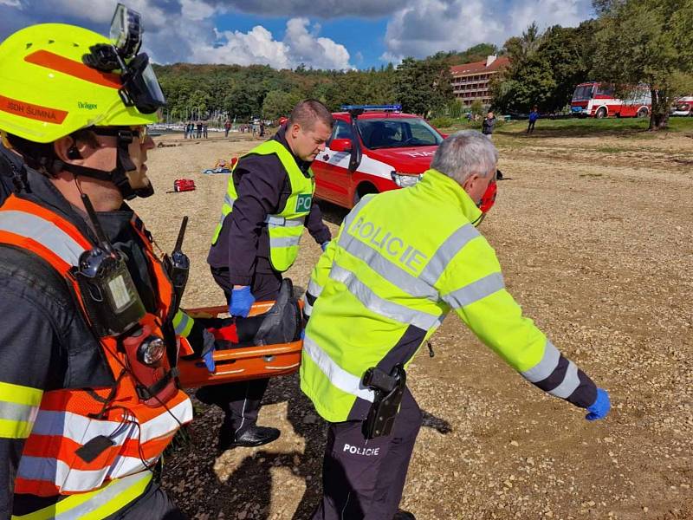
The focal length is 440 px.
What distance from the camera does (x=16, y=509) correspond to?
1193mm

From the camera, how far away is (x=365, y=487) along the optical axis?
6.15 ft

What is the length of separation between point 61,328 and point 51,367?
0.30 feet

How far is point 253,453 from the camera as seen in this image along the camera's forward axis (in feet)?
9.56

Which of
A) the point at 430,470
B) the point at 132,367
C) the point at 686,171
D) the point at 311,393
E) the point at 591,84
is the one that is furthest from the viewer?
the point at 591,84

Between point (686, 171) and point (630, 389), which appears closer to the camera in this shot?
point (630, 389)

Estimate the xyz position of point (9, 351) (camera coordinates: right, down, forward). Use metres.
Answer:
(-0.68, 0.19, 0.89)

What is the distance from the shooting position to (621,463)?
110 inches

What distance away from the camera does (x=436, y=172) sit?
70.2 inches

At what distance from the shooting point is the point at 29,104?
46.0 inches

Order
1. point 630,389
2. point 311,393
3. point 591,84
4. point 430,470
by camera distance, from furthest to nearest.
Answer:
1. point 591,84
2. point 630,389
3. point 430,470
4. point 311,393

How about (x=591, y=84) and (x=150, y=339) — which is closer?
(x=150, y=339)

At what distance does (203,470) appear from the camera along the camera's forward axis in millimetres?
2791

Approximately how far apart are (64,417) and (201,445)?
81.2 inches

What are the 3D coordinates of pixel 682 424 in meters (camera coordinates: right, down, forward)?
(2.38, 1.17, 3.12)

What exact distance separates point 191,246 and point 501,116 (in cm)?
4467

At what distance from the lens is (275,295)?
3107 mm

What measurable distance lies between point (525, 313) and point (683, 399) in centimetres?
155

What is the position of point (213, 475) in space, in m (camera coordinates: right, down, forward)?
(-0.83, 1.35, 2.75)

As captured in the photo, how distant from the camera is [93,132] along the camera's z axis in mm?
1267

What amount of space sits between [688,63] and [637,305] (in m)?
22.2

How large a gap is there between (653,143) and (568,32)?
27.9 m

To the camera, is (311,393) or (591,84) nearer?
(311,393)
